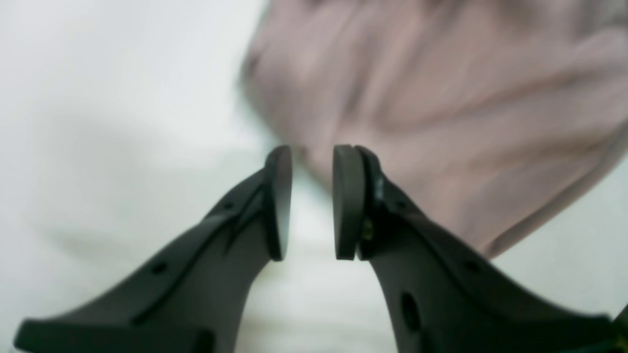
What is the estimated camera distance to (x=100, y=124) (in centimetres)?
18.4

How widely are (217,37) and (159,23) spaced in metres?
0.04

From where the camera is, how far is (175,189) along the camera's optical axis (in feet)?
0.59

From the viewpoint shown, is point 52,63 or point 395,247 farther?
point 52,63

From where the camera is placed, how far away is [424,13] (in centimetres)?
15.9

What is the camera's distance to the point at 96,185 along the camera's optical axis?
19.0 cm

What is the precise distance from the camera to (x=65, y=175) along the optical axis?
0.634 feet

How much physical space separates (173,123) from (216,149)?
34 millimetres

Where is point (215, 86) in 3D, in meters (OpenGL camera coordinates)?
(-0.066, 0.059, -0.170)

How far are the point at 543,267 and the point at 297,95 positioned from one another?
0.610 ft

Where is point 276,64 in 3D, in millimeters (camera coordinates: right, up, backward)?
(-26, 71, -164)

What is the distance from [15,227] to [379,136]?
29.0 cm

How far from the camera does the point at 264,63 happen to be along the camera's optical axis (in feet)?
0.54

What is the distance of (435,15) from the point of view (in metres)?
0.16

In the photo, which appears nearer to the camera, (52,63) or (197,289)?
(197,289)

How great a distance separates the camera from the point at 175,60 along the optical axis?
172mm

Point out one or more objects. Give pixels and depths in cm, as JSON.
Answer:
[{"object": "T-shirt", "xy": [441, 122], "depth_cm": 16.5}]

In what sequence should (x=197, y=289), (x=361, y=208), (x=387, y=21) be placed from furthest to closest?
(x=387, y=21) → (x=361, y=208) → (x=197, y=289)
